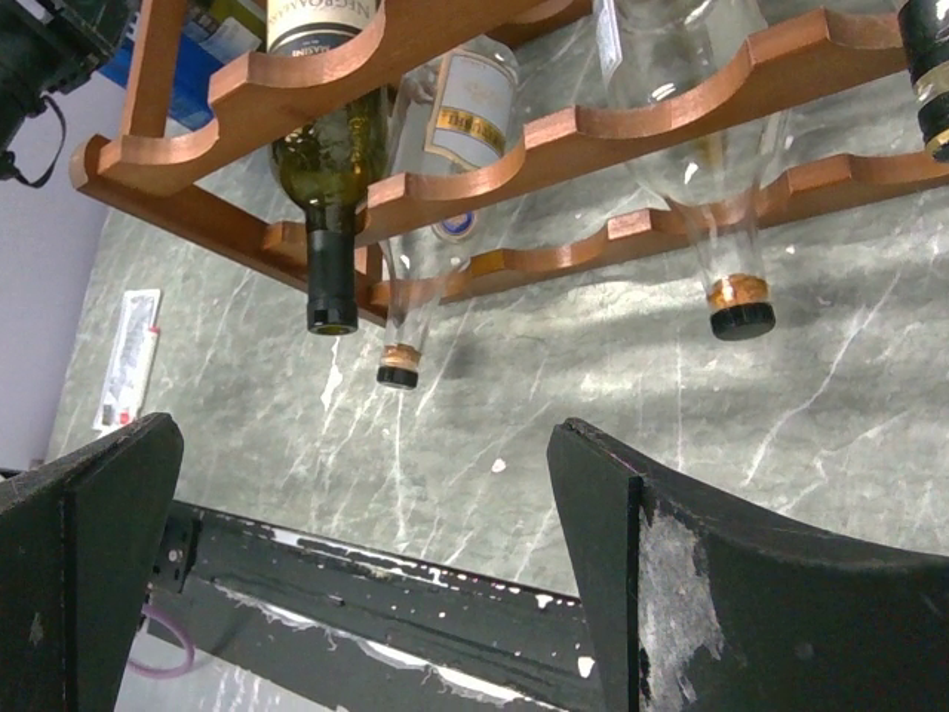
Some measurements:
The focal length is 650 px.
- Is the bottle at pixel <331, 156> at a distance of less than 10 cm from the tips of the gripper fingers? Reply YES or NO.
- NO
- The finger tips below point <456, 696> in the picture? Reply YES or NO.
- NO
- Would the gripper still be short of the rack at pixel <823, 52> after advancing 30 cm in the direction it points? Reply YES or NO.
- NO
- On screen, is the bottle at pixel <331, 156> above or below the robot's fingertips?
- above
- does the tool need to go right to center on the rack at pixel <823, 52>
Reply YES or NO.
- YES
